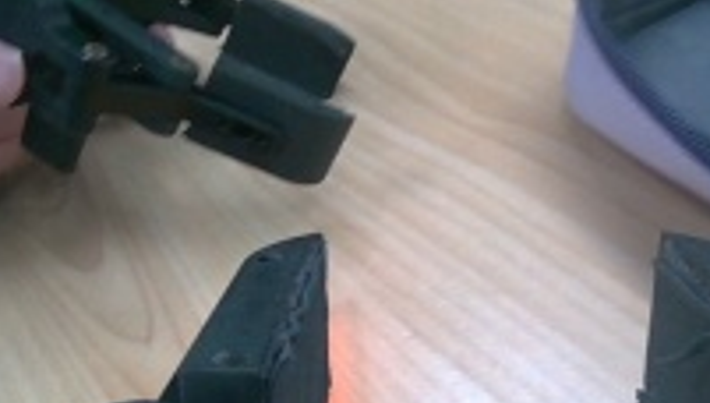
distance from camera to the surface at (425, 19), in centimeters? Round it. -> 30
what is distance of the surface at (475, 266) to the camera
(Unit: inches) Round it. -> 8
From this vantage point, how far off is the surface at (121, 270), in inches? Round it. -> 9
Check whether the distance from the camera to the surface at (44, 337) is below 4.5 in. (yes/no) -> No.
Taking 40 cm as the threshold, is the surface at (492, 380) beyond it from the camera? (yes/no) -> No.
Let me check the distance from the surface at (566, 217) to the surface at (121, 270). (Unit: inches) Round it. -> 5
